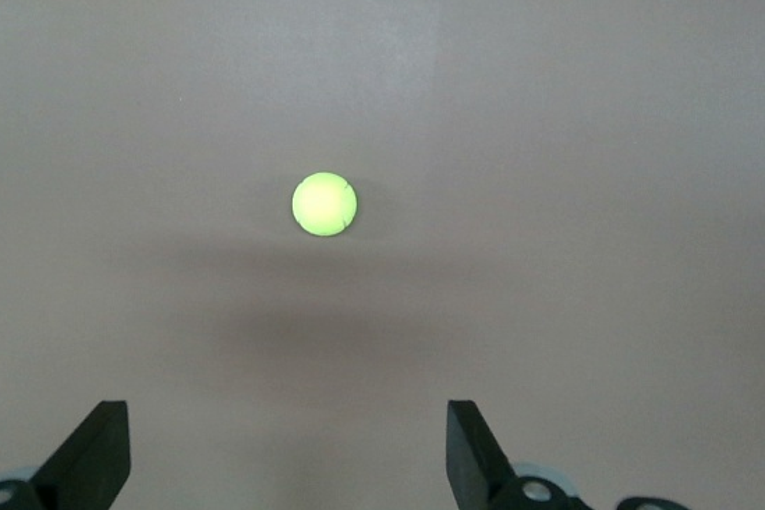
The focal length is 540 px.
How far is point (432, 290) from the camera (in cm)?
60.2
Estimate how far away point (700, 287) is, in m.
0.59
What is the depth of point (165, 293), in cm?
61.3
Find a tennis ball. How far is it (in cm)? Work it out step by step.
Position in the image: (325, 204)
Edge pixels: (291, 204), (357, 204)
Apparent span = 357 - 291 = 66 px
Physical span: about 6.7 cm
Depth = focal length * physical span / apparent span = 540 * 6.7 / 66 = 54.8 cm
